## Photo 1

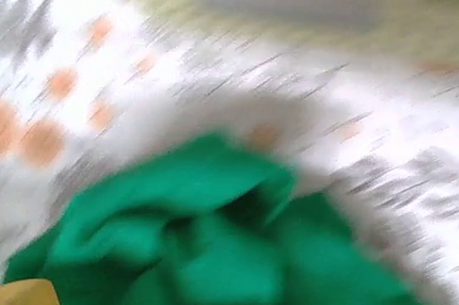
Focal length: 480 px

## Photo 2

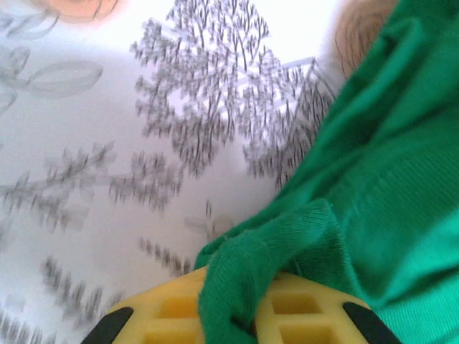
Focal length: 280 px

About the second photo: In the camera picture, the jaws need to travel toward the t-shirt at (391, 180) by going up.
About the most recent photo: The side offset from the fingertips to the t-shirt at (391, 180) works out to 5 centimetres right.
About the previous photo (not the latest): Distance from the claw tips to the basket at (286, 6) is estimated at 23 centimetres.
